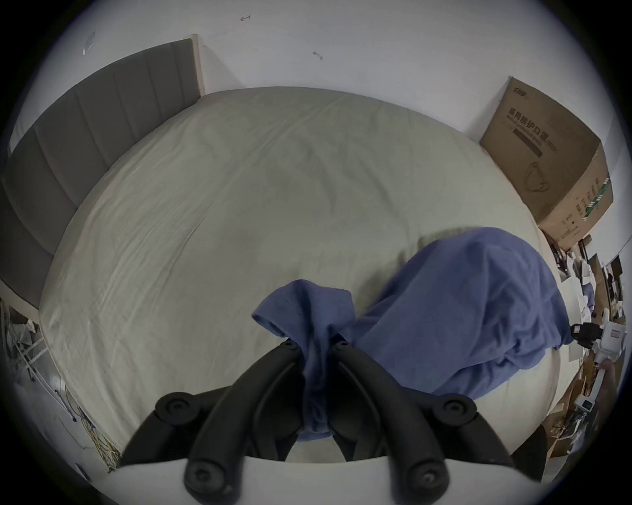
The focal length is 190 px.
Determine whether the spot at (280,172) or the spot at (390,245) is closer to the camera.
The spot at (390,245).
Determine whether the spot at (261,367) or the spot at (256,353) is closer to the camera.
The spot at (261,367).
Determine whether the spot at (218,355) or the spot at (171,249) is closer to the camera.
The spot at (218,355).
